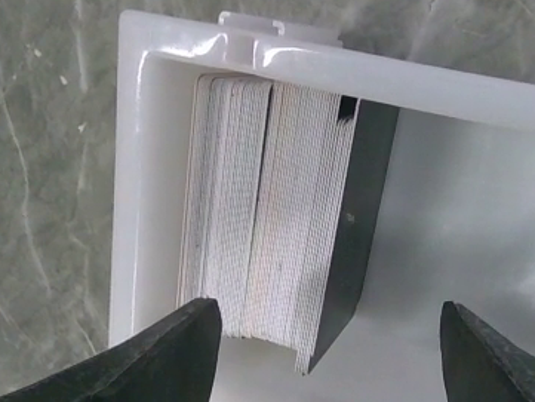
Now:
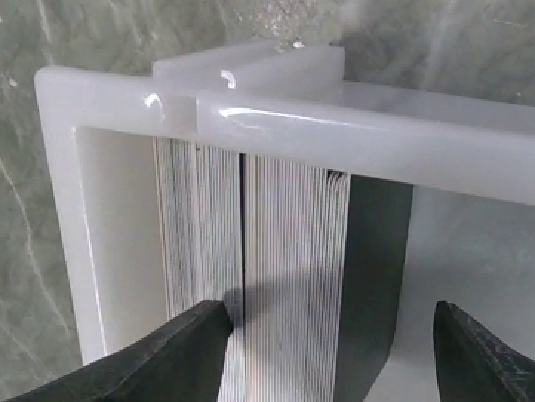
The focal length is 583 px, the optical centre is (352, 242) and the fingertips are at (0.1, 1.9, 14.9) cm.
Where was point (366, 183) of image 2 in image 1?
[363, 132]
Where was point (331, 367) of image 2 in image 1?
[320, 292]
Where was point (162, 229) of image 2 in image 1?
[189, 166]
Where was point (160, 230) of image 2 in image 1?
[188, 167]
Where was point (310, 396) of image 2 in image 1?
[300, 318]
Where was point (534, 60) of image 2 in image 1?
[490, 62]
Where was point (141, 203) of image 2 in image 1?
[176, 138]
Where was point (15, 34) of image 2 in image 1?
[48, 10]
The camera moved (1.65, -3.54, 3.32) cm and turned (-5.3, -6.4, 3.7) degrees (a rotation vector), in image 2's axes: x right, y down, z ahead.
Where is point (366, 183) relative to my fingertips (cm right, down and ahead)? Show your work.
Match in image 1: (363, 132)
Lens distortion: small
With the camera's turn undone = (363, 132) rotated by (5.3, 6.4, -3.7) degrees = (420, 71)
Parallax in y = 71 - 183 = -112 px
Pixels from centre = 71 - 242 = -171 px
Depth = (focal length × move down - pixels from centre × move ahead) / parallax = (583 × (-3.54) - (-171) × 3.32) / (-112) = (-2063.82 - (-567.72)) / (-112) = -1496.1 / (-112) = 13.4 cm
Right of the camera = (x - centre x) × depth / focal length = (366 - 352) × 13.4 / 583 = 0.3 cm
Down from the camera = (y - centre y) × depth / focal length = (183 - 242) × 13.4 / 583 = -1.4 cm
Offset = (right, down, depth) - fingertips = (0.3, -1.4, 13.4) - (0.1, 1.9, 14.9) = (0.2, -3.3, -1.5) cm
Between the fingers? no
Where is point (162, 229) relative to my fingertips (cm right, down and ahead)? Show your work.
Match in image 1: (189, 166)
Lens distortion: small
With the camera's turn undone = (189, 166) rotated by (5.3, 6.4, -3.7) degrees = (249, 122)
Parallax in y = 122 - 229 = -107 px
Pixels from centre = 122 - 242 = -120 px
Depth = (focal length × move down - pixels from centre × move ahead) / parallax = (583 × (-3.54) - (-120) × 3.32) / (-107) = (-2063.82 - (-398.4)) / (-107) = -1665.42 / (-107) = 15.6 cm
Right of the camera = (x - centre x) × depth / focal length = (162 - 352) × 15.6 / 583 = -5.1 cm
Down from the camera = (y - centre y) × depth / focal length = (229 - 242) × 15.6 / 583 = -0.3 cm
Offset = (right, down, depth) - fingertips = (-5.1, -0.3, 15.6) - (0.1, 1.9, 14.9) = (-5.2, -2.2, 0.7) cm
Between the fingers? no
